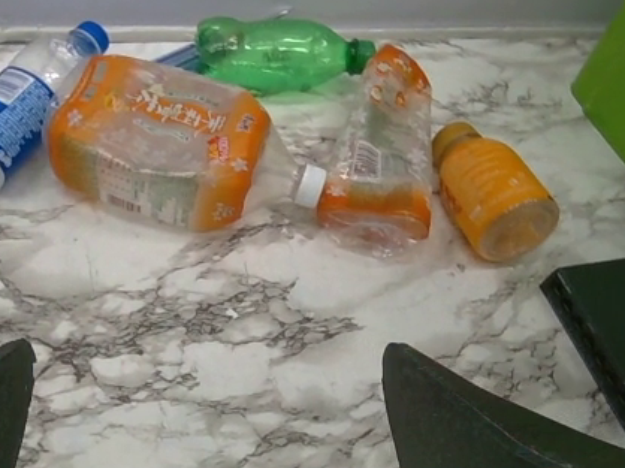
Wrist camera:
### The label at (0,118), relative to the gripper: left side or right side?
left

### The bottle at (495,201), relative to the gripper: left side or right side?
right

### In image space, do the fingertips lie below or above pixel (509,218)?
below

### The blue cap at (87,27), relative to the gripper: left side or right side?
left

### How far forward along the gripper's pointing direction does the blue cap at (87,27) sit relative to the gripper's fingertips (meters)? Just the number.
0.396

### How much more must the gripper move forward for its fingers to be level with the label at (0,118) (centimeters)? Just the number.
26.9

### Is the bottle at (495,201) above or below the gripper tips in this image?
above

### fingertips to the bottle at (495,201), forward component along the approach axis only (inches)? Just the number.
9.1

